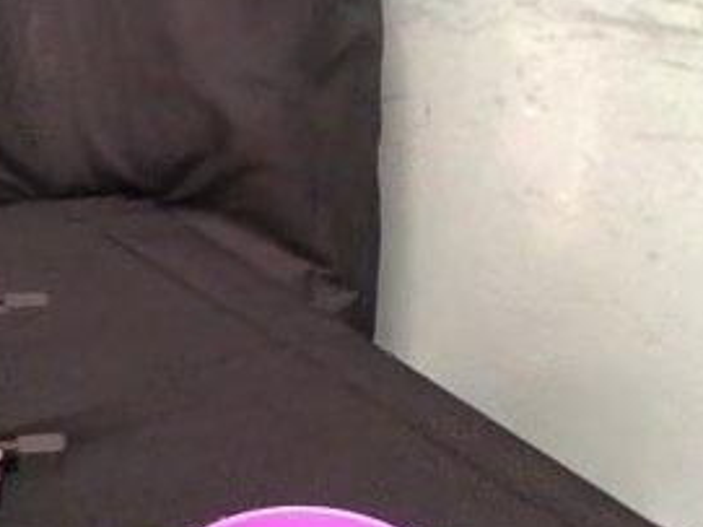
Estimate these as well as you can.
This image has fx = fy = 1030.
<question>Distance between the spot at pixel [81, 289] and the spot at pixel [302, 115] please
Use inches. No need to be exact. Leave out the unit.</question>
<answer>10</answer>
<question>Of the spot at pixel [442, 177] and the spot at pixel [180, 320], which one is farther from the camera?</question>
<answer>spot at pixel [442, 177]</answer>
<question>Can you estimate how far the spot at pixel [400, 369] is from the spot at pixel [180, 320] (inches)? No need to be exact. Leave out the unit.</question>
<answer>6</answer>
